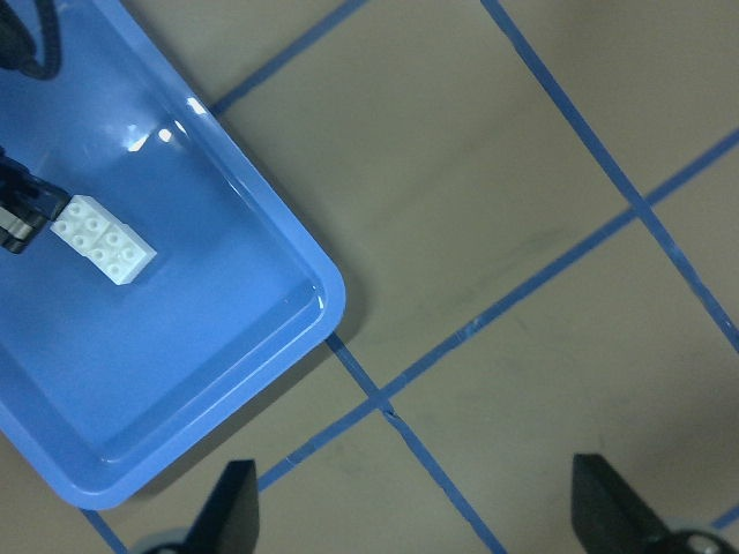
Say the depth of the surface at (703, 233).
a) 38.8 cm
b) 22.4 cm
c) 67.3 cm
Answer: a
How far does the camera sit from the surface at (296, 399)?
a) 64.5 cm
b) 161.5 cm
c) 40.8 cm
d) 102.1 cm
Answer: c
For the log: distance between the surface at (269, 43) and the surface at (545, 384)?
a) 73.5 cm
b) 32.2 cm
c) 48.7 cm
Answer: b
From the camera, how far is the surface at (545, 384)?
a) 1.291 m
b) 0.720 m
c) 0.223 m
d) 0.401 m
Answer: d
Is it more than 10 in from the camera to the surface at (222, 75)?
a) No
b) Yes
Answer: b
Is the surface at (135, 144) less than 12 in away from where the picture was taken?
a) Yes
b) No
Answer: b
